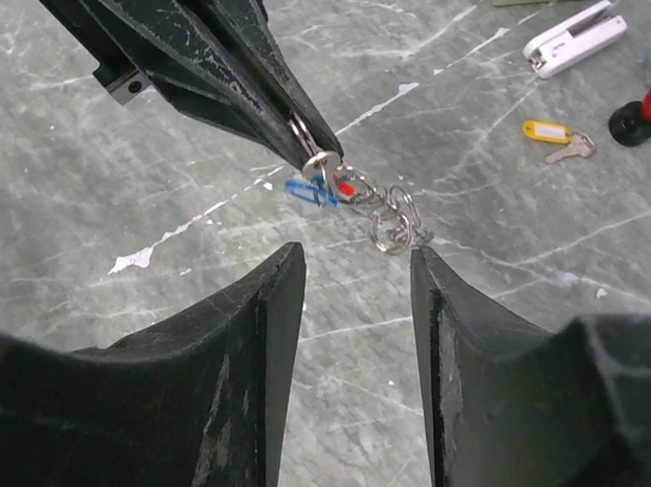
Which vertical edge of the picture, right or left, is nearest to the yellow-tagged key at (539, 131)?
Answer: Right.
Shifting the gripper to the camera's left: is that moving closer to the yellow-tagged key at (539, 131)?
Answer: No.
